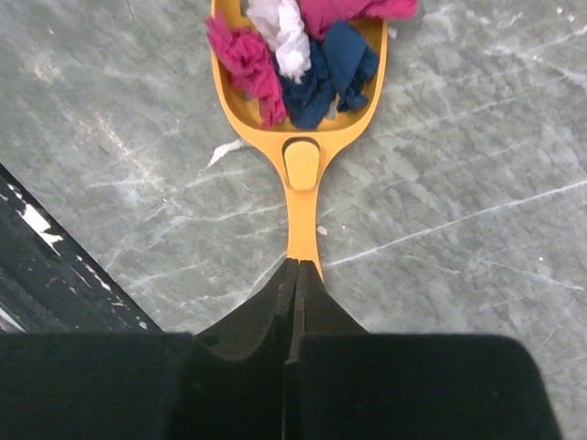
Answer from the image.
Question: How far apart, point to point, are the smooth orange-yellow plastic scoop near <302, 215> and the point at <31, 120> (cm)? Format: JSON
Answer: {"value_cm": 18}

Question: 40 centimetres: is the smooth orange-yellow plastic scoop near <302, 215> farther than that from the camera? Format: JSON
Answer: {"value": false}

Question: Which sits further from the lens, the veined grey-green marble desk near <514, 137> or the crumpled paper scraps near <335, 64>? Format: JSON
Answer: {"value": "veined grey-green marble desk"}

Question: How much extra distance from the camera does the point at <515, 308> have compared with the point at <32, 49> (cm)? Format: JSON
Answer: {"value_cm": 5}

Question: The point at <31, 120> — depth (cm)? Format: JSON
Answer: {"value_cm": 26}

